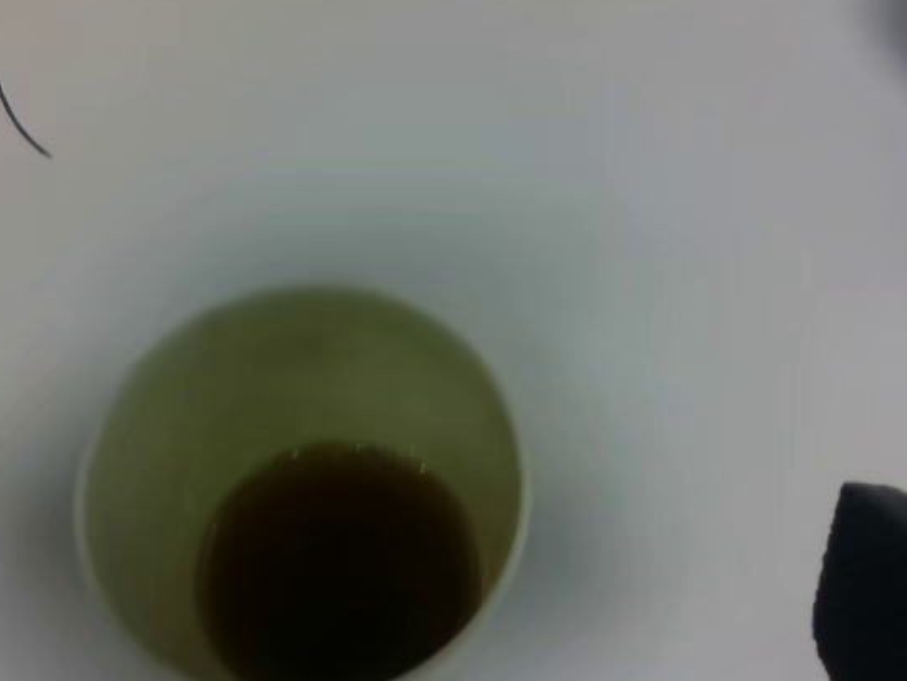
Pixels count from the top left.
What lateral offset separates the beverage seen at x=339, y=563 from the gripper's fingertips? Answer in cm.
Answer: 1.2 cm left
